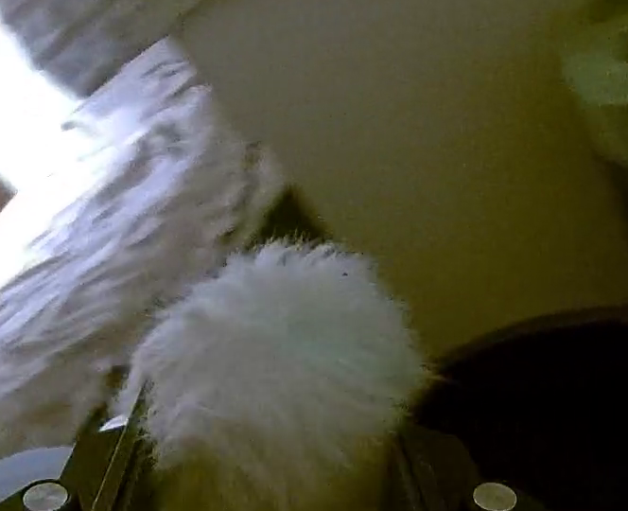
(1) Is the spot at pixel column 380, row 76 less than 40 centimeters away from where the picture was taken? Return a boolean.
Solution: false
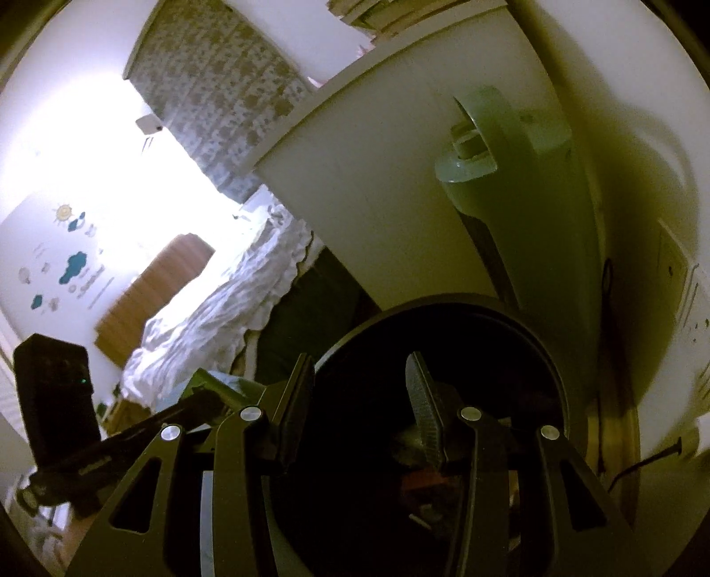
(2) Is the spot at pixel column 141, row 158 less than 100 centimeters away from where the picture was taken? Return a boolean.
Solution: false
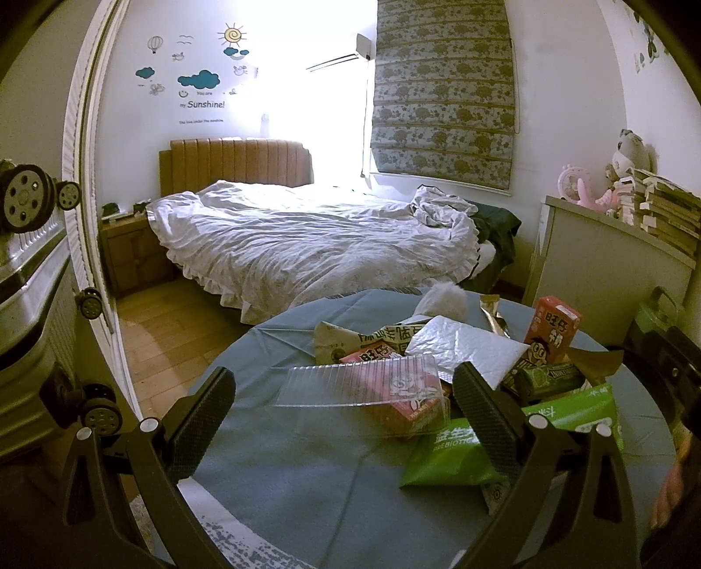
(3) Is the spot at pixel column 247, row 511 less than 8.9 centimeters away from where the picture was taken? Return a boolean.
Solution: false
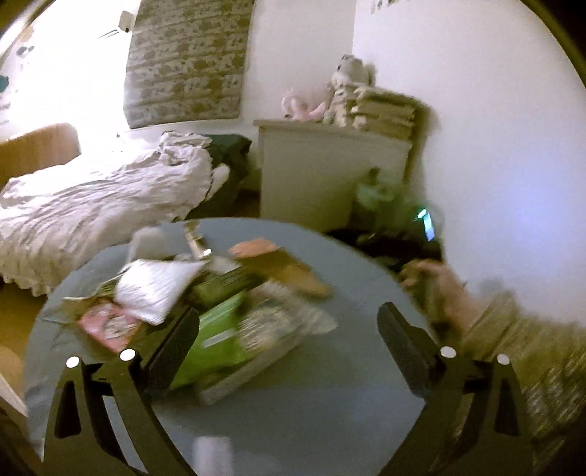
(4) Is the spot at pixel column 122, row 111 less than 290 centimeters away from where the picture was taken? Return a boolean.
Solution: true
